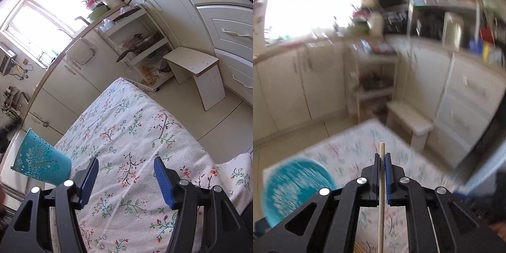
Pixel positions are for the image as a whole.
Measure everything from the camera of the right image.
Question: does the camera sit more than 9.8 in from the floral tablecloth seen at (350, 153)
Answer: Yes

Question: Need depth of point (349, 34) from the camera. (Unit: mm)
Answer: Around 711 mm.

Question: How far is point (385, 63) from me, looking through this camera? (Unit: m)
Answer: Somewhere near 0.981 m.

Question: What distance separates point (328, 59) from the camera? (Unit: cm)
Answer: That's 67.5 cm.

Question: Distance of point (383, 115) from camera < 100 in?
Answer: Yes

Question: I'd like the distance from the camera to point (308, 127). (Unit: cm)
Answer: It's roughly 100.7 cm from the lens.

